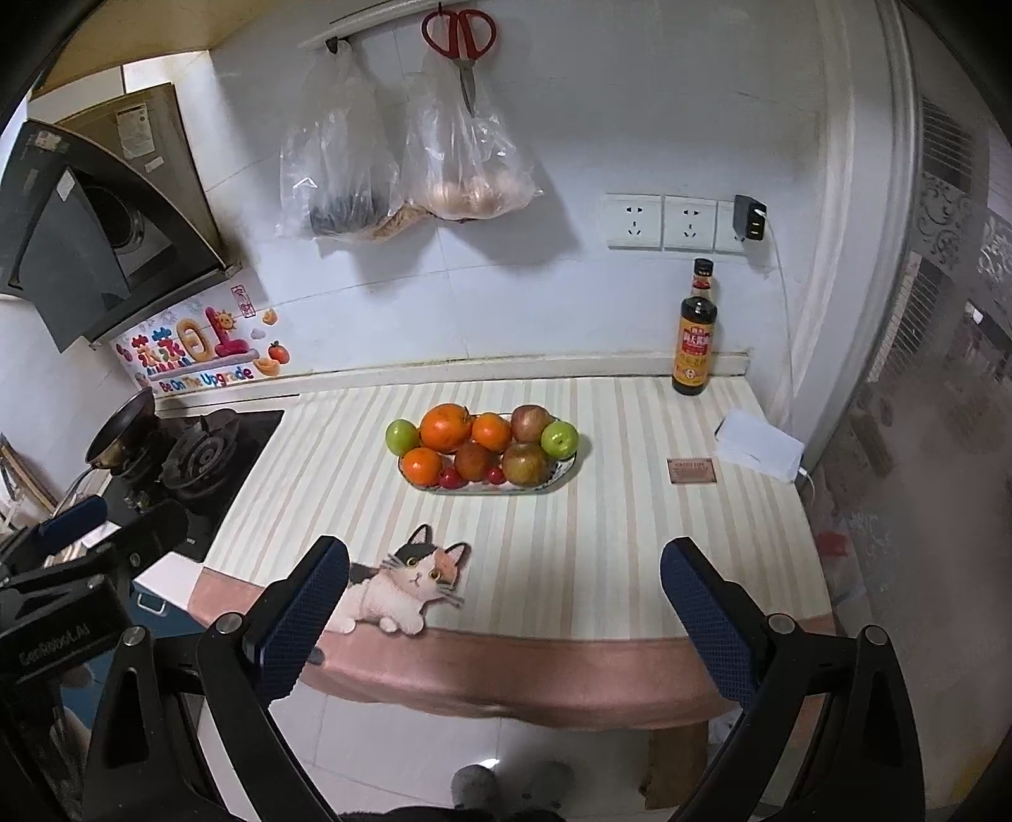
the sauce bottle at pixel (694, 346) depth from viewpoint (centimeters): 57.2
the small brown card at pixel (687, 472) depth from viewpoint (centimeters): 53.1
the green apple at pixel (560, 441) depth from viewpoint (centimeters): 52.8
